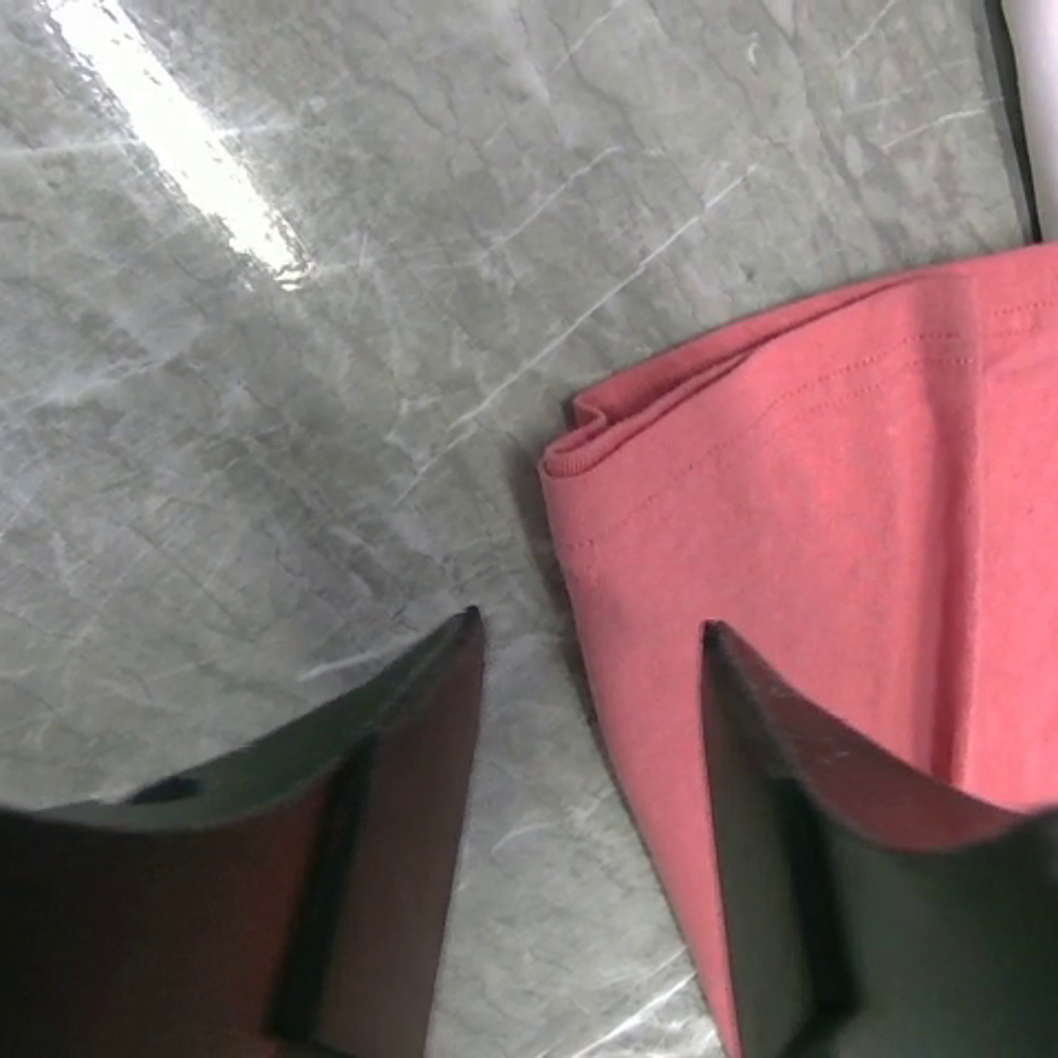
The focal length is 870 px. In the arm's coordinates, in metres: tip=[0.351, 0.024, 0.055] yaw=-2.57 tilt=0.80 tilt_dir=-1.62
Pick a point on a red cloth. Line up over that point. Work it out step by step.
Red cloth: at (1008, 497)
Spot straight below the gripper: (494, 571)
Error right in the image: about 0.165 m
Error up in the image: about 0.001 m
Image right, in the arm's axes = (cos(yaw), sin(yaw)) = (cos(-2.57), sin(-2.57)) = (-0.841, -0.541)
Image up, in the arm's axes = (-sin(yaw), cos(yaw)) = (0.541, -0.841)
Move = error right * image right + error up * image up = 0.165 * (-0.841, -0.541) + 0.001 * (0.541, -0.841) = (-0.138, -0.090) m
Target = tip + move = (0.351, 0.024) + (-0.138, -0.090) = (0.213, -0.066) m
Length of the move = sqrt((-0.138)^2 + (-0.090)^2) = 0.165 m
Already lined up (within 0.02 m)? 0.165 >= 0.02, so no
